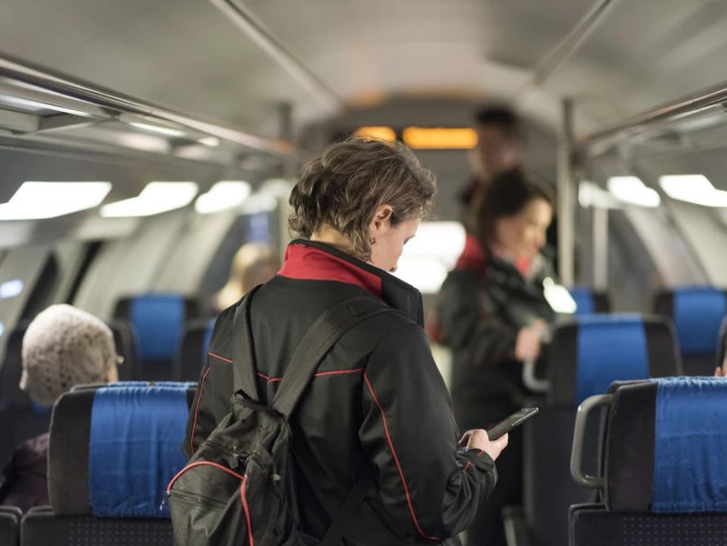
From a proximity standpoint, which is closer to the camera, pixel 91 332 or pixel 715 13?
pixel 91 332

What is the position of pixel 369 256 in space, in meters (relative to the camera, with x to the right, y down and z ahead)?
(0.01, -0.04, 2.31)

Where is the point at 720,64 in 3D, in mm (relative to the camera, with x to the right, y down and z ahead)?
(1630, -950, 4820)

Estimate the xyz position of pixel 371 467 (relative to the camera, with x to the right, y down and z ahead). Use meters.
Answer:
(0.02, 0.41, 2.25)

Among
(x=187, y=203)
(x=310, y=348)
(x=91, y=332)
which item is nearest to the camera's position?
(x=310, y=348)

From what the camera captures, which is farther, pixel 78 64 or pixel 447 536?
pixel 78 64

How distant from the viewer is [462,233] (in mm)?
12447

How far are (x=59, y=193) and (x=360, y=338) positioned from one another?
3154 mm

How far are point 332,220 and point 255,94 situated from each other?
5.51 metres

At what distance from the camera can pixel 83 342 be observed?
3551 millimetres

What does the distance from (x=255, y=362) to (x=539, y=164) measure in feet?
33.4

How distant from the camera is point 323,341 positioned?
2.19 metres

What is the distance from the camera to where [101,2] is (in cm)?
375

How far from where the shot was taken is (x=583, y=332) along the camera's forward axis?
4.58m

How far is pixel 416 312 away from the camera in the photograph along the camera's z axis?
2.36 metres

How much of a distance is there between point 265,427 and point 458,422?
10.6ft

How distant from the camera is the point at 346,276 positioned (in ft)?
7.46

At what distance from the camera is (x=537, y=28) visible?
6624mm

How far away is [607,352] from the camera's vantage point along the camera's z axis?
4.57 metres

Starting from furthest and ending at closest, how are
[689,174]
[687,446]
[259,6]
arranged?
[689,174], [259,6], [687,446]

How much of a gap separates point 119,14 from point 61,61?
53 cm

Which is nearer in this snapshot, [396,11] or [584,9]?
[584,9]

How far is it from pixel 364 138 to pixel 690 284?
604cm
